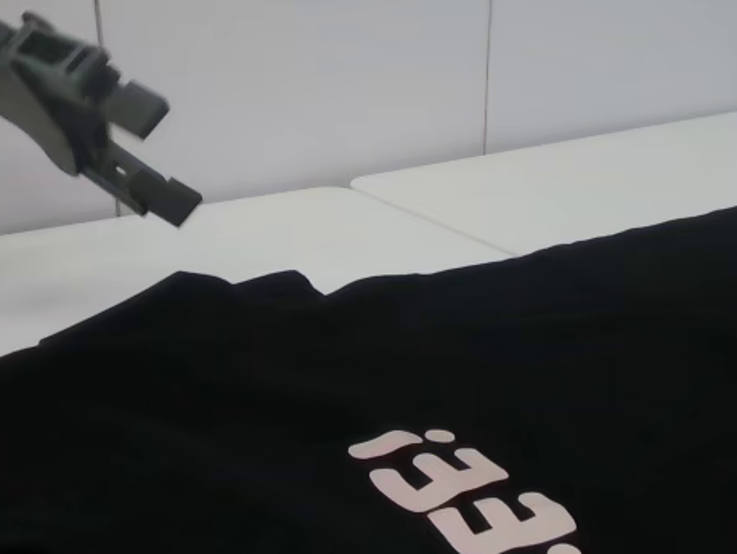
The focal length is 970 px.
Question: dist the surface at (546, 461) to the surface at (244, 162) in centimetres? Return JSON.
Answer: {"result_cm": 51.8}

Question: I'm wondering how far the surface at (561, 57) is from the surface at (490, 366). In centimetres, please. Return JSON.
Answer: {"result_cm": 59.3}

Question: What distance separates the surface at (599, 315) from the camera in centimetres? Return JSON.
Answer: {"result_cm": 59.5}

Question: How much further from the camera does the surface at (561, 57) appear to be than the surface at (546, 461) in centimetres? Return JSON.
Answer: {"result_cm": 59.4}

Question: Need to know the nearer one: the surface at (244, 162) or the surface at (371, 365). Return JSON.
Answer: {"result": "surface at (371, 365)"}

